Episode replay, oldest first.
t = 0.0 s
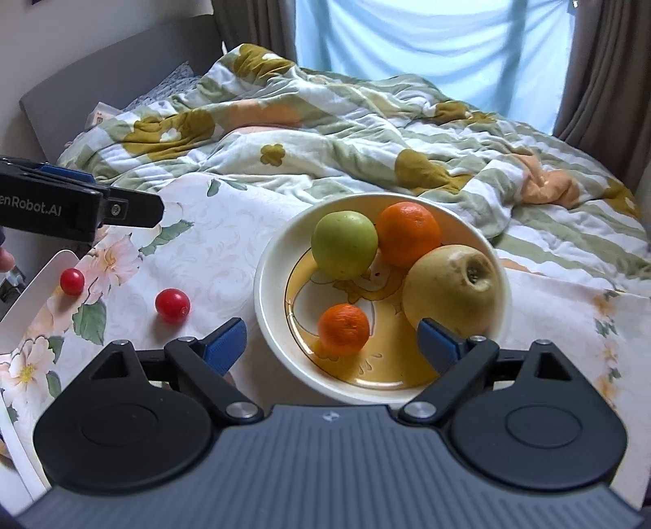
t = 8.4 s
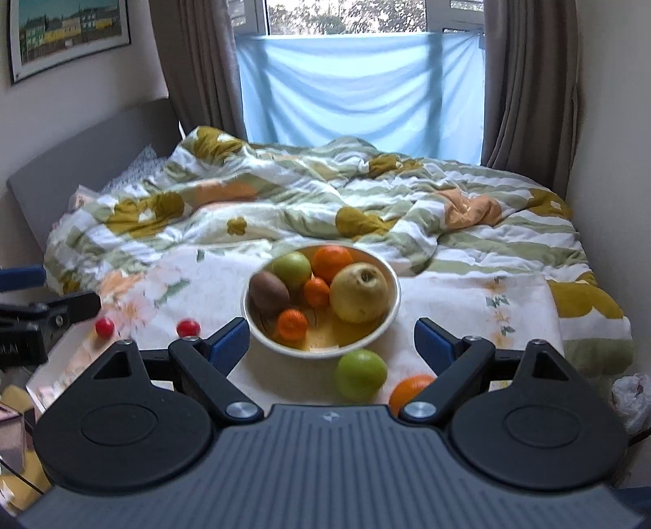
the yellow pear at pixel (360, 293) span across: 7 centimeters
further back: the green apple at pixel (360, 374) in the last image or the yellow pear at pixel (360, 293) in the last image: the yellow pear
